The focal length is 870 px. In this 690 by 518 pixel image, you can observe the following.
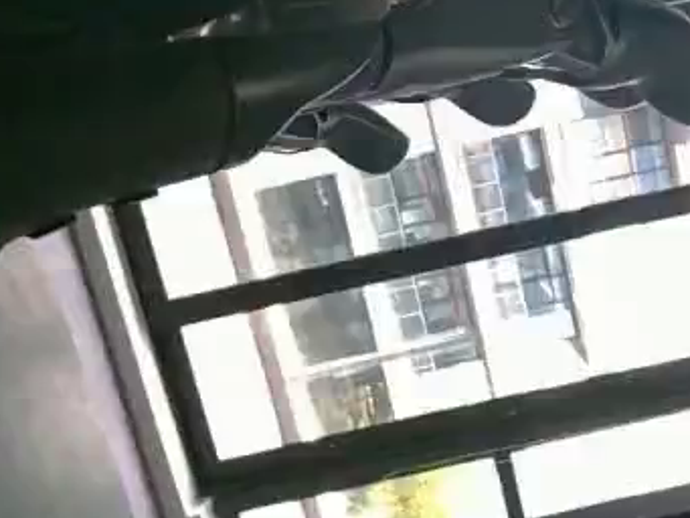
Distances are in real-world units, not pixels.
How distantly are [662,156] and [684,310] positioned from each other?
0.487 metres

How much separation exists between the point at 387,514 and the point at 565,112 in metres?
1.439

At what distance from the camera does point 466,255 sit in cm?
275.5

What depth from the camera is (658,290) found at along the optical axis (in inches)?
103.21

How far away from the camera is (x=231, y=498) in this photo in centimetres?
292.5

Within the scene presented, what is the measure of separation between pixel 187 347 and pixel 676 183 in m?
1.676

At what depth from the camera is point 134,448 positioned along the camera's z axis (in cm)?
279.2

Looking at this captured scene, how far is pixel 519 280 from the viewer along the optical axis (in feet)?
8.960

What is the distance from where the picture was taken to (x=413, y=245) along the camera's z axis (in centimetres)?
279.2

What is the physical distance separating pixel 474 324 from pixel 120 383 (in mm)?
1104

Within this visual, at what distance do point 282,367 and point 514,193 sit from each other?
957mm

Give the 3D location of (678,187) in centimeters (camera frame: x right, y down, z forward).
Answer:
(102.6, -22.7, 256.9)

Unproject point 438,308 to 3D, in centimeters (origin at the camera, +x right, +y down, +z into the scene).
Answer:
(30.6, 16.1, 280.4)

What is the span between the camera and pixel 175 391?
2981 mm

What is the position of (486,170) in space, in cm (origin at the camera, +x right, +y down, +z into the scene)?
(44.8, -27.5, 271.8)

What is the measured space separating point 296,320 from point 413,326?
15.24 inches

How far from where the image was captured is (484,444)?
271.2 cm

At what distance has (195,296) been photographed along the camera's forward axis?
9.771 feet
